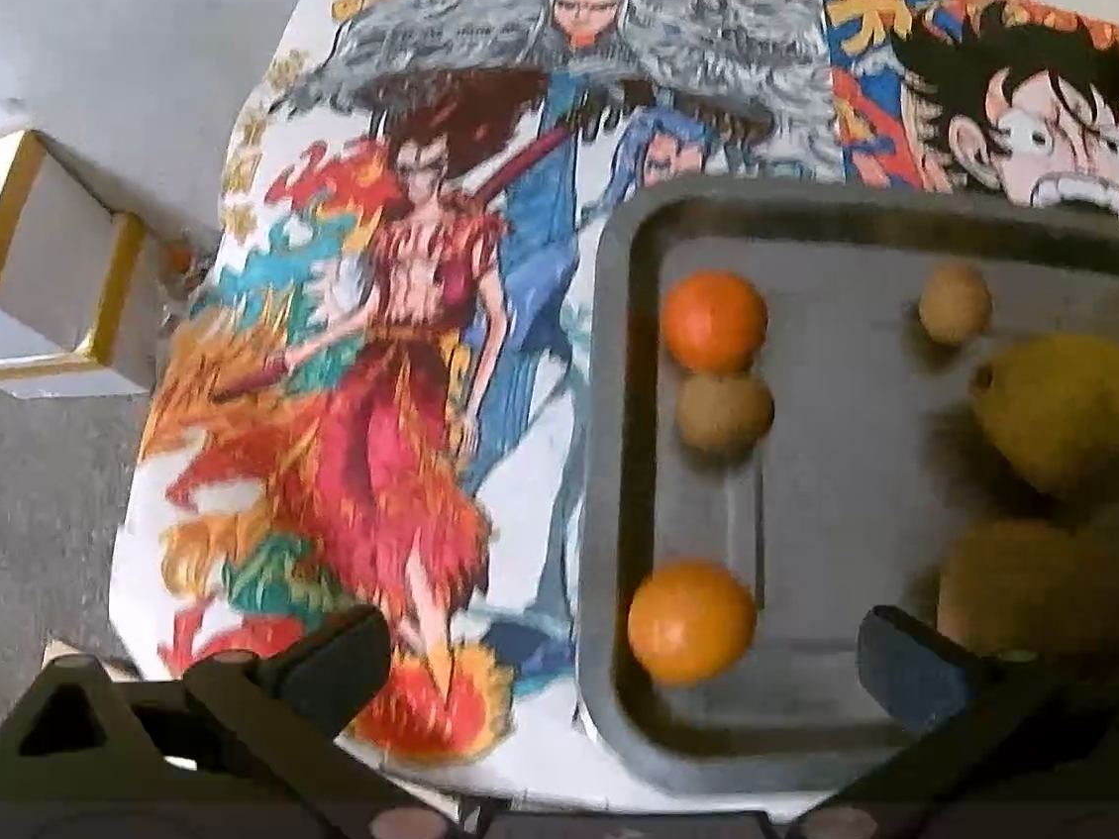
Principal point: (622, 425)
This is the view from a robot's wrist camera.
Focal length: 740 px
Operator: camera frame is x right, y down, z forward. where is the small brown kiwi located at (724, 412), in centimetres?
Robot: (2.9, -0.6, 21.3)
